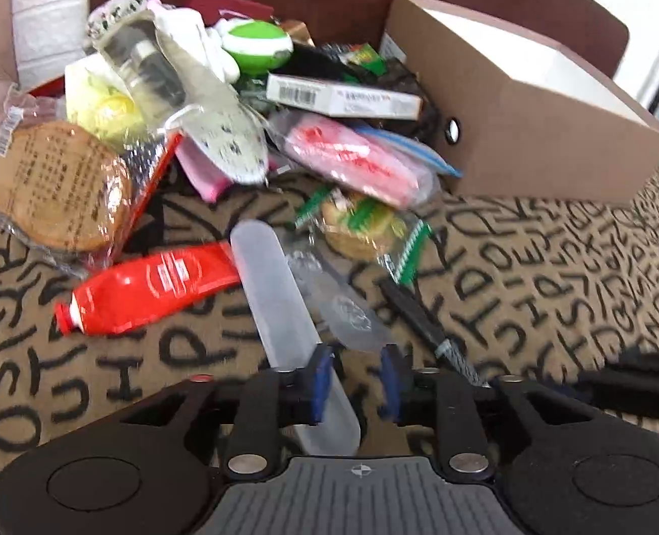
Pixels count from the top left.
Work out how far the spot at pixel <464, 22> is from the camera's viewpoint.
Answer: About 0.406 m.
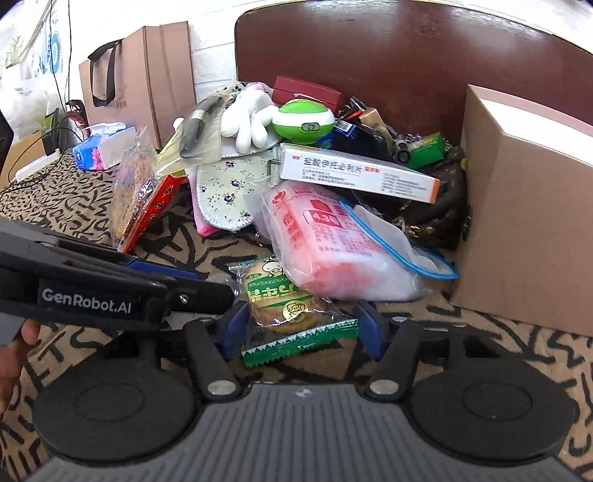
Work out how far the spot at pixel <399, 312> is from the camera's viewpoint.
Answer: About 0.162 m.
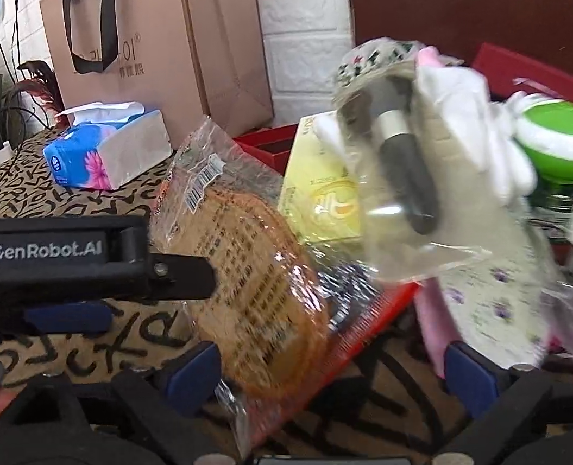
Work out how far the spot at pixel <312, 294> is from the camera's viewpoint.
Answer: About 0.155 m.
